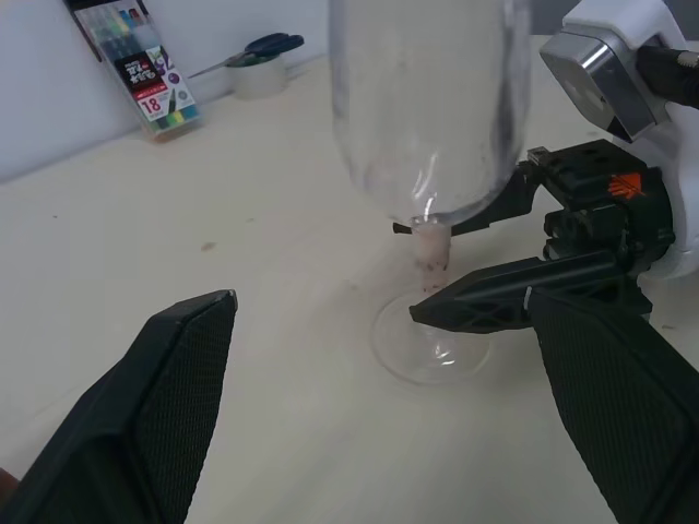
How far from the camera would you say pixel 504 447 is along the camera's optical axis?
7.21 inches

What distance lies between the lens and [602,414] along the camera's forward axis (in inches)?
2.93

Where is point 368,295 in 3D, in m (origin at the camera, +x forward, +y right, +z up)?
(0.270, 0.011, -0.020)

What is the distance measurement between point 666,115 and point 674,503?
0.418ft

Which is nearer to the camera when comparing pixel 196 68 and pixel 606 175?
pixel 606 175

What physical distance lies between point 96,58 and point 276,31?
268 millimetres

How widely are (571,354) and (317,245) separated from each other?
0.808 feet

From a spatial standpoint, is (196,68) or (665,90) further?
(196,68)

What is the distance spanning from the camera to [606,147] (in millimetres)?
183

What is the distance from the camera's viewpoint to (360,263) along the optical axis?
11.61 inches

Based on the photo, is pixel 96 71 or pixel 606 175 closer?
pixel 606 175

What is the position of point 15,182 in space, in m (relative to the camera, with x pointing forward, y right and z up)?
(0.518, -0.408, 0.099)

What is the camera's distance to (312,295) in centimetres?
27.9

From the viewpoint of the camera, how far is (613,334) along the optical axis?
72 millimetres

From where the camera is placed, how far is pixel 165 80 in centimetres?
52.0

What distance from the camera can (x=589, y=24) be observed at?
5.40 inches

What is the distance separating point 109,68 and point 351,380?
1.612 ft

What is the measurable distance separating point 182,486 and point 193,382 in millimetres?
17

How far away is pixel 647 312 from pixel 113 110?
2.078 feet

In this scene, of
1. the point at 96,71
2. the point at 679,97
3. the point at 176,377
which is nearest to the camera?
the point at 176,377

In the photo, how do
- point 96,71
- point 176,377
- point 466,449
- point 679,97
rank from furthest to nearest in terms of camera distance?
1. point 96,71
2. point 466,449
3. point 679,97
4. point 176,377

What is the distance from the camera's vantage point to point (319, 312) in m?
0.266

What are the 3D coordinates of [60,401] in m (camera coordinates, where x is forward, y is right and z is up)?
(0.245, -0.167, -0.079)
